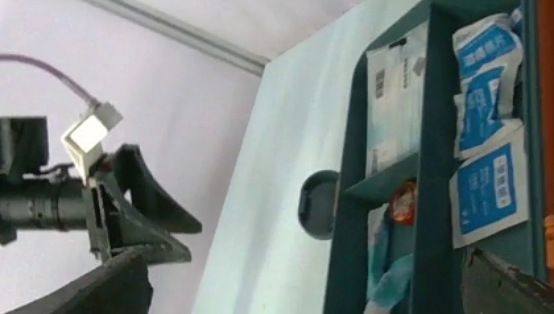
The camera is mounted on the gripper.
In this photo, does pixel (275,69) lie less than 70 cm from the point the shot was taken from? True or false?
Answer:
False.
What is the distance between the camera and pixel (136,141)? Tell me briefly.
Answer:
Pixel (136,141) appears at a camera distance of 104.6 cm.
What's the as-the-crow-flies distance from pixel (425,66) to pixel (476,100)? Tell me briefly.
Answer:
The 3D distance between pixel (425,66) and pixel (476,100) comes to 4.3 cm.
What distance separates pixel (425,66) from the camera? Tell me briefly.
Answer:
Pixel (425,66) sits 32.3 cm from the camera.
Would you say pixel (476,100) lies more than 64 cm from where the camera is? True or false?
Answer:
False.
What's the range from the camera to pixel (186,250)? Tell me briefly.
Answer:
The depth of pixel (186,250) is 58.4 cm.
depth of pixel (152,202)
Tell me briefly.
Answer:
In this image, the depth of pixel (152,202) is roughly 64.0 cm.
